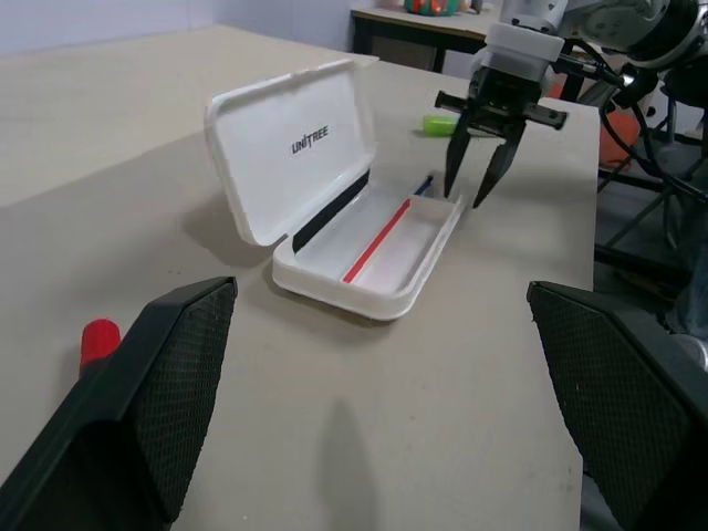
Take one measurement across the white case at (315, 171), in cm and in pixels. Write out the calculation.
Real size ≈ 15.3 cm
Edges: (249, 86), (415, 299)
Size in the image = √((415 − 249)² + (299 − 86)²) = 270 px
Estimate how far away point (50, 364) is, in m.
0.208
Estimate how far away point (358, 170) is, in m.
0.356
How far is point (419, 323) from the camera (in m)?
0.257
